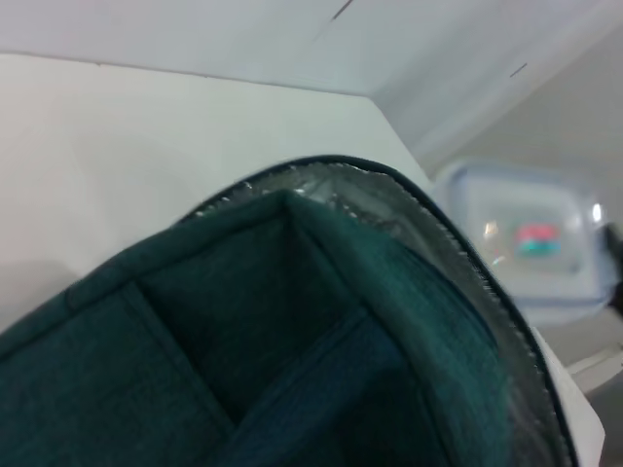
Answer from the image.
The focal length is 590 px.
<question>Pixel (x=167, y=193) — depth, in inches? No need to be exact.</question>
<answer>19 in.</answer>
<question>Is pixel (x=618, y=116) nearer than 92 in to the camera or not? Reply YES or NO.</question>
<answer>YES.</answer>
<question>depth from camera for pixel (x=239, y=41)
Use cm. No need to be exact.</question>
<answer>58 cm.</answer>
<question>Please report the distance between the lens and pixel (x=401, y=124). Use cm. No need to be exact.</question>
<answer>113 cm.</answer>
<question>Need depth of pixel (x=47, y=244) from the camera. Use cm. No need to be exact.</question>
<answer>37 cm.</answer>
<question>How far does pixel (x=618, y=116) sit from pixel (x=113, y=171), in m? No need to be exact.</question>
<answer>1.36 m.</answer>
